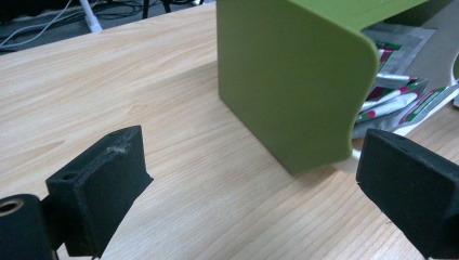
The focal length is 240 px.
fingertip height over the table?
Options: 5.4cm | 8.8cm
8.8cm
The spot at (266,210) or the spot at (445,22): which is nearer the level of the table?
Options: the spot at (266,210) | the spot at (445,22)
the spot at (266,210)
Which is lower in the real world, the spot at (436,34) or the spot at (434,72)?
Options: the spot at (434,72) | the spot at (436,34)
the spot at (434,72)
